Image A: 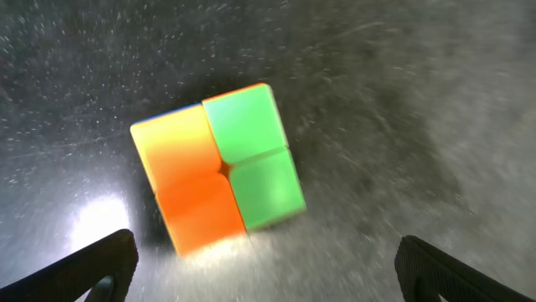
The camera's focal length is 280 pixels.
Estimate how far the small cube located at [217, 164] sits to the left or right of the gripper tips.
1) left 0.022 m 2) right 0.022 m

1)

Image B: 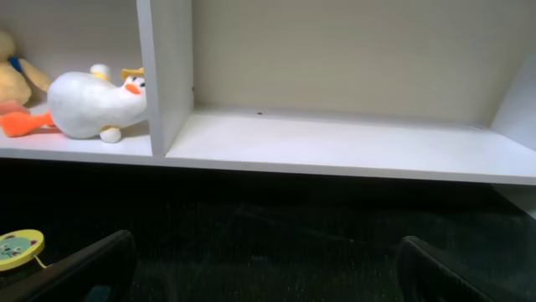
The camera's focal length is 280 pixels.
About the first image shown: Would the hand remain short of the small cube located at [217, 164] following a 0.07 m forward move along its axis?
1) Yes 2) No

2)

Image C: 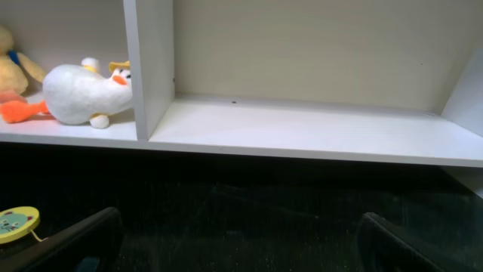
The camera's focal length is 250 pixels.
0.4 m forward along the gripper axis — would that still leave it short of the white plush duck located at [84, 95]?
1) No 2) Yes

1)

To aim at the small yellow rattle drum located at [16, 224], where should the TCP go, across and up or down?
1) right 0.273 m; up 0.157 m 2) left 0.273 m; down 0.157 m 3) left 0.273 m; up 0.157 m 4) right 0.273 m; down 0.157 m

2)

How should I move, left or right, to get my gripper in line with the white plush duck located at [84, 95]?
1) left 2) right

1)

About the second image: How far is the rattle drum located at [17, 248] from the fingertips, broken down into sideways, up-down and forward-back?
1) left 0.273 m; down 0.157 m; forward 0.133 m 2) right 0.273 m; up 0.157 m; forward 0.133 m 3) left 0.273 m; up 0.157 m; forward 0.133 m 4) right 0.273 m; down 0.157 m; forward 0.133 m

1)

